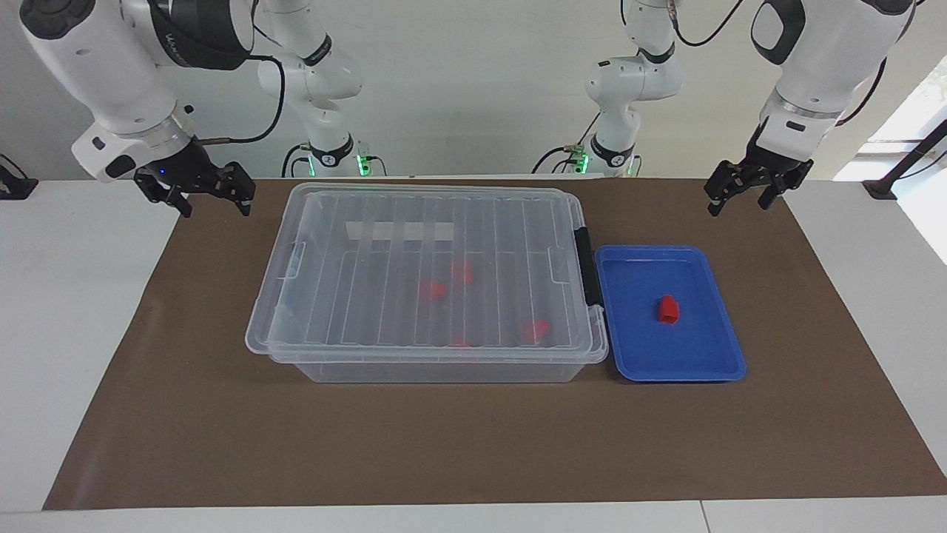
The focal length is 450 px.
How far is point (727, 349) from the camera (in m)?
0.946
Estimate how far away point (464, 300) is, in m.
0.815
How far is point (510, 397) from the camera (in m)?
0.895
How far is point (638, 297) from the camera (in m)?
1.028
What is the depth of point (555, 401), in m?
0.891
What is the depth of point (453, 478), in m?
0.804
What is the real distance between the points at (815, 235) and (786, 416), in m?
0.530
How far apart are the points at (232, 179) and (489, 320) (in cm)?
45.4
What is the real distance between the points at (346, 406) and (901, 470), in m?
1.033
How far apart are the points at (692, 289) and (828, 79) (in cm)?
58.2
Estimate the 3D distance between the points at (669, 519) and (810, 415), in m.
0.369
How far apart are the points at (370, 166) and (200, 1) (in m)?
0.914
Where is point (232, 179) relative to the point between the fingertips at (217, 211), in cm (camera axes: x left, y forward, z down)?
-6.9, -8.2, -3.5
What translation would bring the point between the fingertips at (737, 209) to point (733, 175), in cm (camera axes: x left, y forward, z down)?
5.9, -9.2, -3.9
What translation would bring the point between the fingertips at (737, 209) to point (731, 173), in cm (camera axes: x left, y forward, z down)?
6.3, -9.3, -4.1
